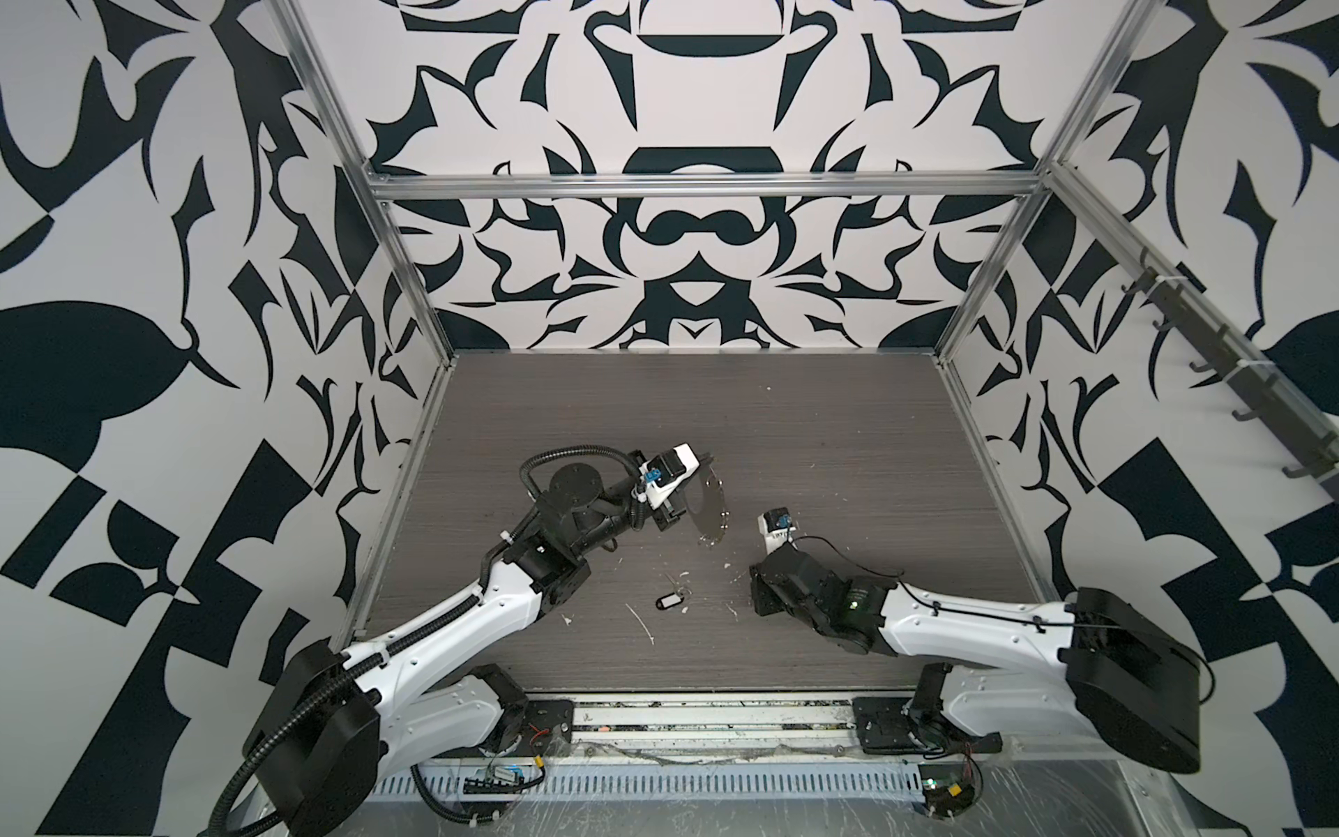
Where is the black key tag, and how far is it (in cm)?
(667, 600), 87.5 cm
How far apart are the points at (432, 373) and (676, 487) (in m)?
0.894
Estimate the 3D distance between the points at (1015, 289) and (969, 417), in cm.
29.3
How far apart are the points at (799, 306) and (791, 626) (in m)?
0.684
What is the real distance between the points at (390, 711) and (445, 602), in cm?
9.7
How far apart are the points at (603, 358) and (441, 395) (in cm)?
37.6
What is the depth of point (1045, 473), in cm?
95.9
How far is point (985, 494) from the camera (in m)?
1.016
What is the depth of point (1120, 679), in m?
0.429
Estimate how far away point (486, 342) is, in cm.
125.2
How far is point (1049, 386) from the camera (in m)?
0.953
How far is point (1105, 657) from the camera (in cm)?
43.4
